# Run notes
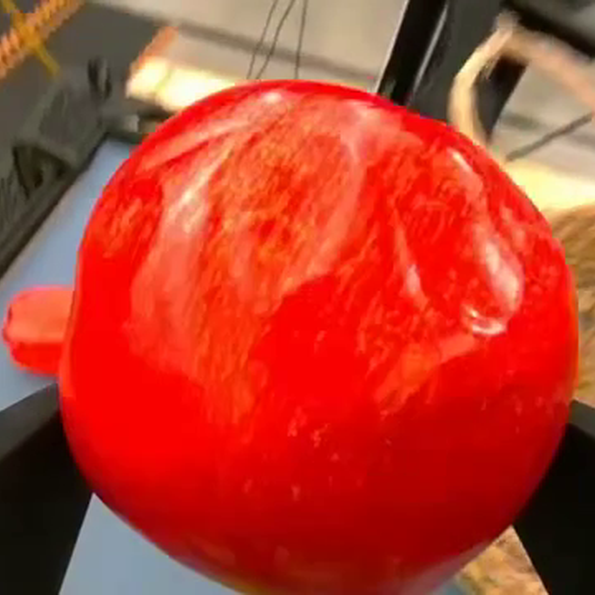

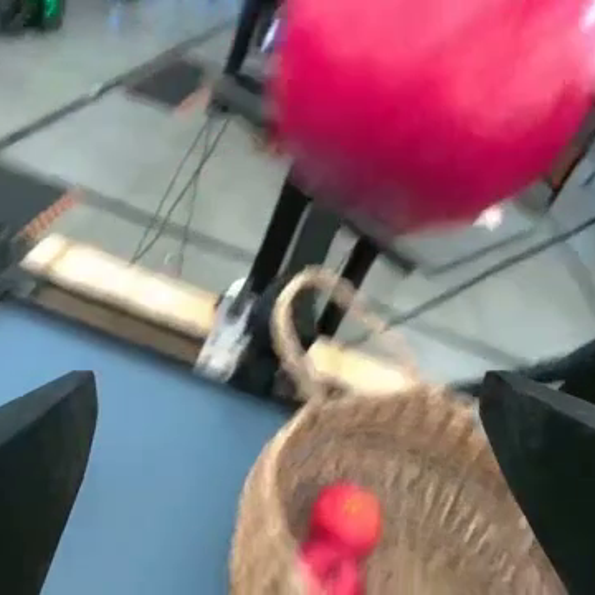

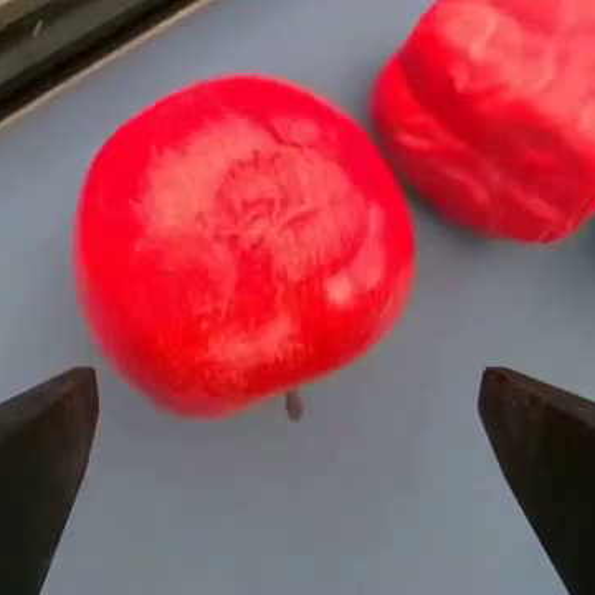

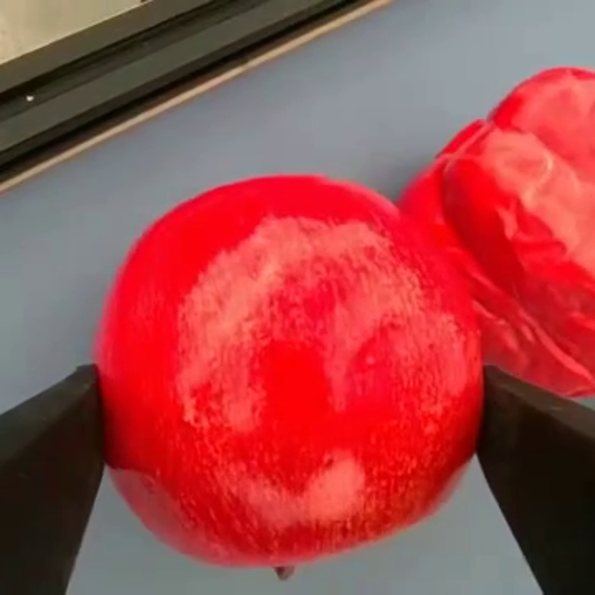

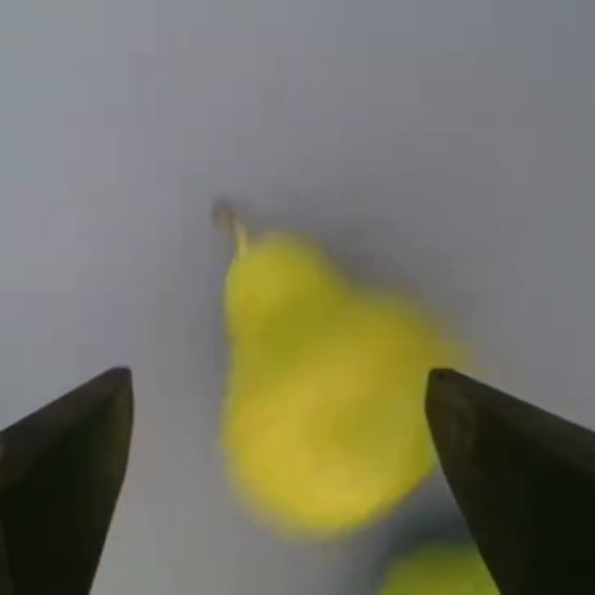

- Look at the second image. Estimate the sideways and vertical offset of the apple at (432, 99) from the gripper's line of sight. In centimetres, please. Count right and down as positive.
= 3.0, -5.7
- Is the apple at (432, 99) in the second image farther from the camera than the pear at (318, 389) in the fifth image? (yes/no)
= no
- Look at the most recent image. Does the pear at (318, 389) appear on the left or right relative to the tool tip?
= right
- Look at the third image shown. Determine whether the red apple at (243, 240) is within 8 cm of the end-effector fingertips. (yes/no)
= yes
